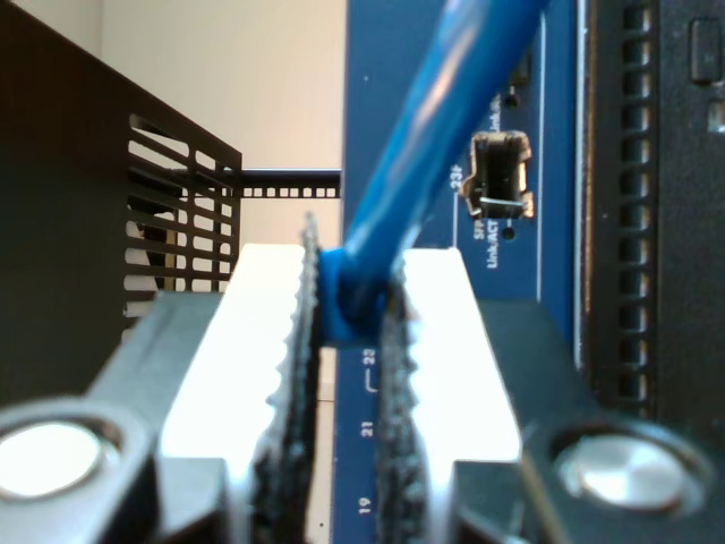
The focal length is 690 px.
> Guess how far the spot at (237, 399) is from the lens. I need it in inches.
3 inches.
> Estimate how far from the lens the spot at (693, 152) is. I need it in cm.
12 centimeters.
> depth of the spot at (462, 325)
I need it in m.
0.09 meters.
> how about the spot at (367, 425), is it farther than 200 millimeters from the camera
No.
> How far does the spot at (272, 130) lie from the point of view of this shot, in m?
2.10 meters.
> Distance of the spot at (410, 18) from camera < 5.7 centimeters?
No.
